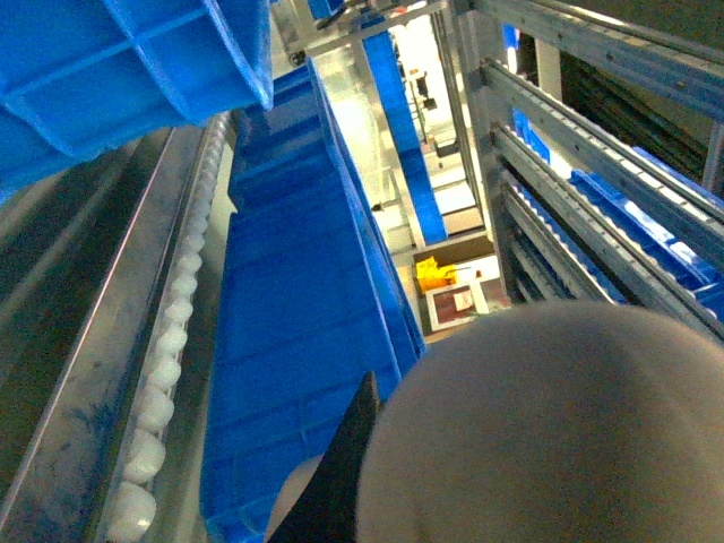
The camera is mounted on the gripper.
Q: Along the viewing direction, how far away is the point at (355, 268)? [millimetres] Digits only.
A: 483
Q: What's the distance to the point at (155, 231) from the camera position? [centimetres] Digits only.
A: 37.5
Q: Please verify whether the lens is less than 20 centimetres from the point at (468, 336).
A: yep
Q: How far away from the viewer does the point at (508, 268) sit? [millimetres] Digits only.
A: 1316
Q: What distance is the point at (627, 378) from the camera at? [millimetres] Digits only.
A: 64
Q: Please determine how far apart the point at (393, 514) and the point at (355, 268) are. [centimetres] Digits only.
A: 41.9
